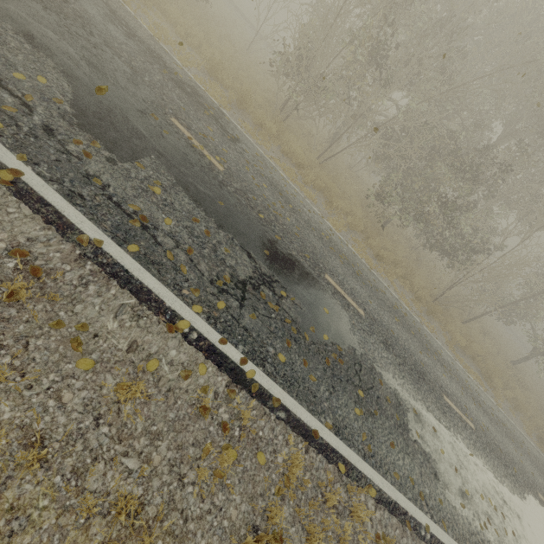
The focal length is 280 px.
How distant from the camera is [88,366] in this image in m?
2.65

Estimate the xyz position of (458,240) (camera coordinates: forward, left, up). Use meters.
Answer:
(15.02, -10.13, 1.73)

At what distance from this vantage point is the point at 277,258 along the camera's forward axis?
227 inches

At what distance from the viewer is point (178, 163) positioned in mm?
5240

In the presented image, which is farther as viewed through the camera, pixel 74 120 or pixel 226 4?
pixel 226 4

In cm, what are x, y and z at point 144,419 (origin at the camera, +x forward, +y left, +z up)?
(274, 126, -147)

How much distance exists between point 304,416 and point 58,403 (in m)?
2.98

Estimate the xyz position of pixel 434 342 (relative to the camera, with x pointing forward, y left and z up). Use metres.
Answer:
(10.54, -6.19, -2.70)

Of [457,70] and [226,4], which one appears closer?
[457,70]

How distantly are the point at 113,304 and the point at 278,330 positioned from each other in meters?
2.45

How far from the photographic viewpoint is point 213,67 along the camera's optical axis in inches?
413

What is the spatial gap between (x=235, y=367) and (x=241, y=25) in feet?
99.7

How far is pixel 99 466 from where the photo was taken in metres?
2.33

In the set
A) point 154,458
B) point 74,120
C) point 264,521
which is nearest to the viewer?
point 154,458

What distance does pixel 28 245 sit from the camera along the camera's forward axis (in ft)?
9.46

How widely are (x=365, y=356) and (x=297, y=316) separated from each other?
203 centimetres

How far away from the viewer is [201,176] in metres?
5.55

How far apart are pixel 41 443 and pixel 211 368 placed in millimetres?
1717

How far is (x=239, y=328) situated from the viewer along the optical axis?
13.3ft

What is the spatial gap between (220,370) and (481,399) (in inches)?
455

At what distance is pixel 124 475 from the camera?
94.6 inches

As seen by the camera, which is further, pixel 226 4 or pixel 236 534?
pixel 226 4

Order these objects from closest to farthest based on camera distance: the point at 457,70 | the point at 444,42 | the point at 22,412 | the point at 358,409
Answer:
1. the point at 22,412
2. the point at 358,409
3. the point at 444,42
4. the point at 457,70
